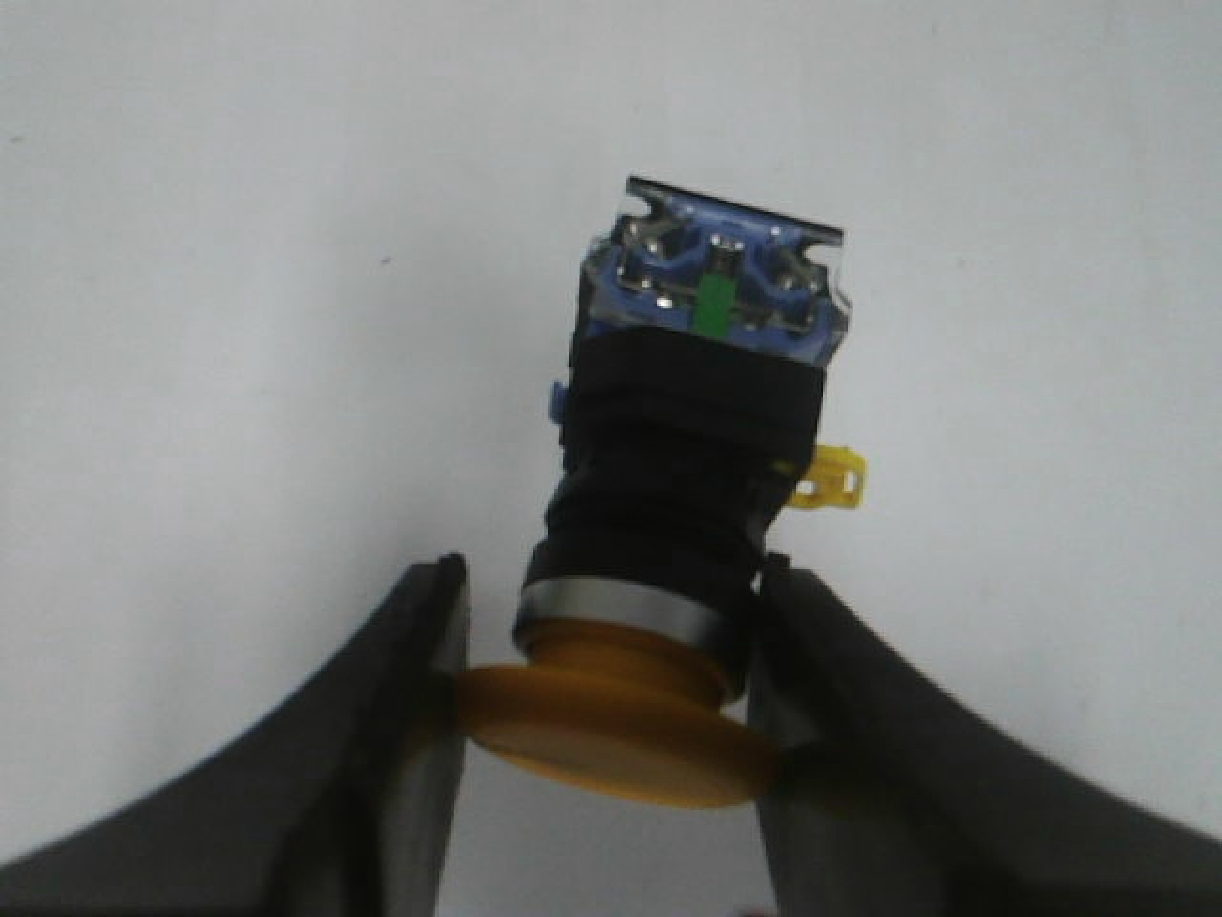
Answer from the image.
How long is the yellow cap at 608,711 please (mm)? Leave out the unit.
35
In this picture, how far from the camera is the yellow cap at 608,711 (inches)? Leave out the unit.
3.8
